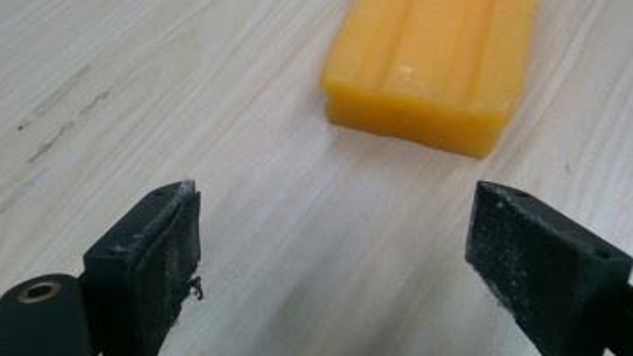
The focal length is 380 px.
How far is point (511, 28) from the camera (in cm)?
13.7
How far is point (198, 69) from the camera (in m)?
0.198
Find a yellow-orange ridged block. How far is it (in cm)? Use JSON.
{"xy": [424, 71], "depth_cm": 13.5}
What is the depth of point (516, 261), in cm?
8.0
